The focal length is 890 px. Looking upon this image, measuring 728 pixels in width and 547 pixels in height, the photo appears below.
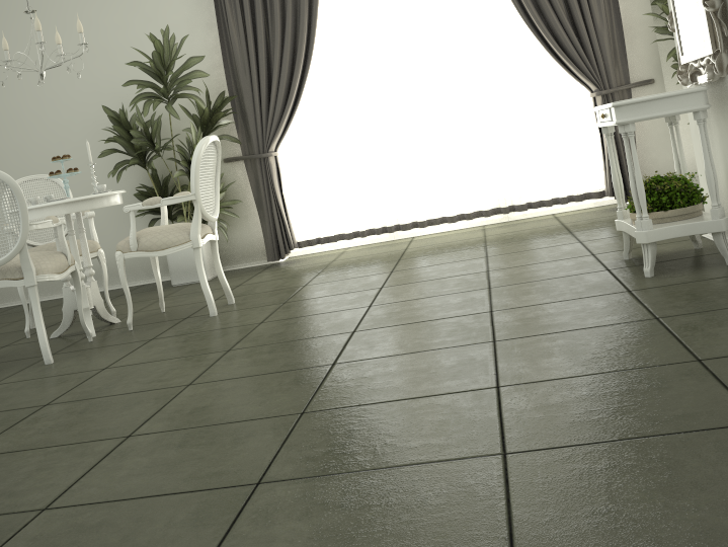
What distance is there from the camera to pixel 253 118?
24.2 ft

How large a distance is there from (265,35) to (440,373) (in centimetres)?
494

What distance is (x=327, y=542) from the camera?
1886mm

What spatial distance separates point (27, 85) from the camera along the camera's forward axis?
25.8 feet

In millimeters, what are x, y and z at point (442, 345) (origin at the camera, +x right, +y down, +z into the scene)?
(299, 271, 3467)

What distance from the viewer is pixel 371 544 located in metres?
1.84

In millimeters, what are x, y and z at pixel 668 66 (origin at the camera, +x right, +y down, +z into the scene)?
(2550, -1731, 7450)

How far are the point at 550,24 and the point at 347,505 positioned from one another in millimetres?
5712

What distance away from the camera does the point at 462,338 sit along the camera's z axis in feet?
11.6

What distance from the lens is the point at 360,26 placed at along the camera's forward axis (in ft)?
24.1

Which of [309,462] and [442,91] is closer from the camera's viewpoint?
[309,462]

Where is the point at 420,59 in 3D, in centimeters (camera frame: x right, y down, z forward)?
(47, -178, 731)

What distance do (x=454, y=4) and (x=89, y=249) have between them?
3541mm

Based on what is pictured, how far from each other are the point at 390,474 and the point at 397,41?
564 centimetres

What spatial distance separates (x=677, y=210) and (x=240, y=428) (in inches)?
95.2

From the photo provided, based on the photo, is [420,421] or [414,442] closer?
[414,442]

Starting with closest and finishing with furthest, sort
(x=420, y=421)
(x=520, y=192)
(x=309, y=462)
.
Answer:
(x=309, y=462)
(x=420, y=421)
(x=520, y=192)

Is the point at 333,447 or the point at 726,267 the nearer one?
the point at 333,447

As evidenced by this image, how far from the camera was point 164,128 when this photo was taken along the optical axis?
775cm

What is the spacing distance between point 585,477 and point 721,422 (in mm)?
412

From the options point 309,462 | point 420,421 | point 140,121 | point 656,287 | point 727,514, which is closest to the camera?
point 727,514

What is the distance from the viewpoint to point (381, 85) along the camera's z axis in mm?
7385

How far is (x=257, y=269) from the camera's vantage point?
746 cm
